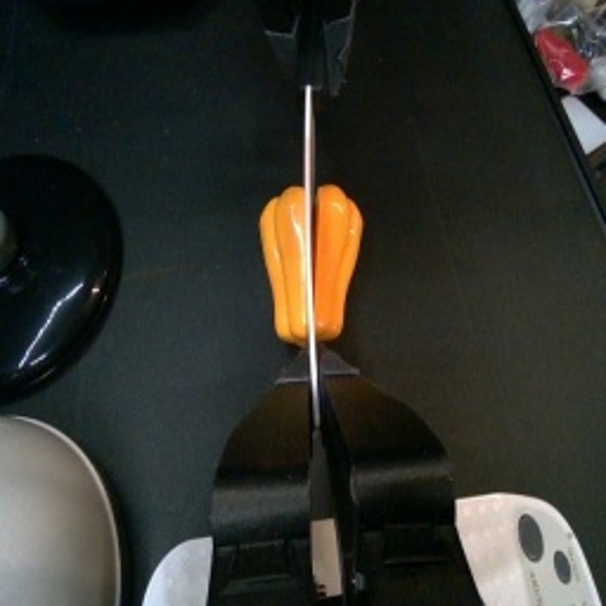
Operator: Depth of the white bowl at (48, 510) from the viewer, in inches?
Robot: approximately 5.1 inches
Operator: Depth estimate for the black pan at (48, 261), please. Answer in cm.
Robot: approximately 17.9 centimetres
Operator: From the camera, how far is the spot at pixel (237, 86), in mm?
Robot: approximately 232 millimetres
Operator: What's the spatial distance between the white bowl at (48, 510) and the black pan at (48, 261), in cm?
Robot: approximately 9.3 centimetres
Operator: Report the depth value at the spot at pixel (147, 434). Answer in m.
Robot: approximately 0.167 metres
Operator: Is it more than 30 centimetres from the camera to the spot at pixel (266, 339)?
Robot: nope
